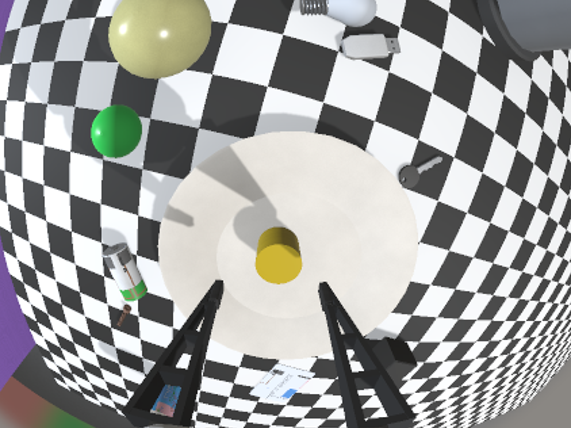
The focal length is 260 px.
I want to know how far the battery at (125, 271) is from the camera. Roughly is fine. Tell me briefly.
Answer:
19 cm from the camera.
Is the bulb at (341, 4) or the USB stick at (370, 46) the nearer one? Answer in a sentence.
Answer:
The bulb sits closer.
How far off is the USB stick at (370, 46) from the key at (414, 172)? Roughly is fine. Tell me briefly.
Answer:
Looks like 10 cm.
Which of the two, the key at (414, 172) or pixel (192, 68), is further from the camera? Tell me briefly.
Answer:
Looks like the key at (414, 172).
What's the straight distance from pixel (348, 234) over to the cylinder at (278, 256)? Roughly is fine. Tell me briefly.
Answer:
Close to 7 cm.
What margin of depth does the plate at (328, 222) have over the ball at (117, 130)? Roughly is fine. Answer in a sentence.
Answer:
Depth difference is 6 cm.
